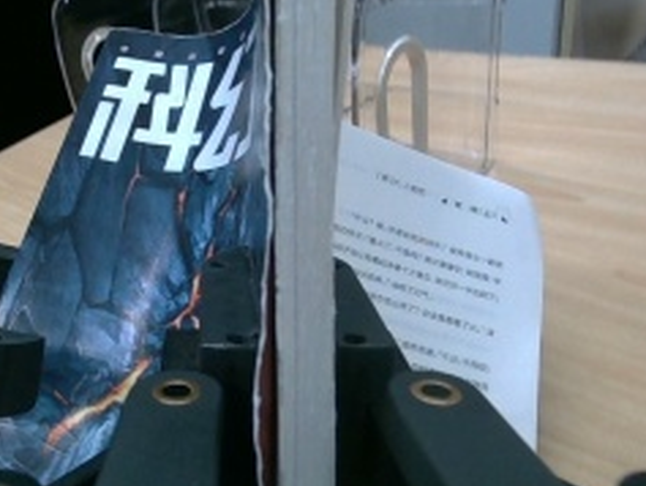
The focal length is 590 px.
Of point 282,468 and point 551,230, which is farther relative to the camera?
point 551,230

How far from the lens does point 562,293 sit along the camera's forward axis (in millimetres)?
294

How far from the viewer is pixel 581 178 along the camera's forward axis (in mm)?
368

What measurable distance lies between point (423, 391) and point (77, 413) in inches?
5.10

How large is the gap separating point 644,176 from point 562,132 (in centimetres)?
6.8

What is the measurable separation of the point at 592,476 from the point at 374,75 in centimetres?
17.4

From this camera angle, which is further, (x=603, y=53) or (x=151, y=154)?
(x=603, y=53)

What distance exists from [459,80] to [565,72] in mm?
202

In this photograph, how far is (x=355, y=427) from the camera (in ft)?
0.262

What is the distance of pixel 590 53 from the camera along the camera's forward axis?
164.1 cm

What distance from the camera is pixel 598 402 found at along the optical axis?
0.244m

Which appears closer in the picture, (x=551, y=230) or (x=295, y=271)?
(x=295, y=271)

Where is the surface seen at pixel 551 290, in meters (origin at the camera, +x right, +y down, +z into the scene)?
(0.104, 0.022, 0.296)

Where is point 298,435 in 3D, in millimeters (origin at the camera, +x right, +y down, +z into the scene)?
(-3, 22, 66)

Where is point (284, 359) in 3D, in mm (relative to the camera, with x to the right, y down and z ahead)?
(-4, 13, 65)

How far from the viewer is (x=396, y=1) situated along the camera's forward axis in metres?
0.264

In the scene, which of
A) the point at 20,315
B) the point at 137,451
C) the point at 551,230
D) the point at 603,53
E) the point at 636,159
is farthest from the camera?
the point at 603,53

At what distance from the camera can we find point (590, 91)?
458 millimetres

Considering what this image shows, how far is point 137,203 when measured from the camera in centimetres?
19.1

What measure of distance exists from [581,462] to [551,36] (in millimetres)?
1497

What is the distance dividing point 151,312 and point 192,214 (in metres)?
0.034

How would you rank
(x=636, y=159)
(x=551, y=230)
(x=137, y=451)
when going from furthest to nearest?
1. (x=636, y=159)
2. (x=551, y=230)
3. (x=137, y=451)

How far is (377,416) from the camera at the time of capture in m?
0.076
